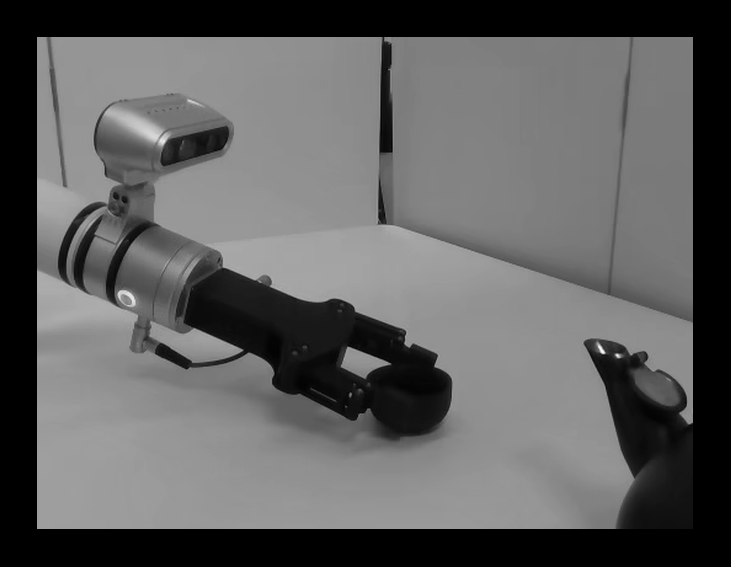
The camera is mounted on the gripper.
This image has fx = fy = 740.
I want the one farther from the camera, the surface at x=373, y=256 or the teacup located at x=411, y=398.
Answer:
the surface at x=373, y=256
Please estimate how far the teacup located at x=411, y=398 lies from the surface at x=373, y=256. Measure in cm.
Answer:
44.1cm
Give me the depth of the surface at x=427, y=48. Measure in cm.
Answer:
91.5cm
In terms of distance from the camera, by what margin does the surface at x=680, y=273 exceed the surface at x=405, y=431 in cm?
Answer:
22.2cm
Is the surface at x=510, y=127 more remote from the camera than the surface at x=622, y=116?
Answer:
yep
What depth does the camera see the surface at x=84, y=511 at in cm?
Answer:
35.8cm
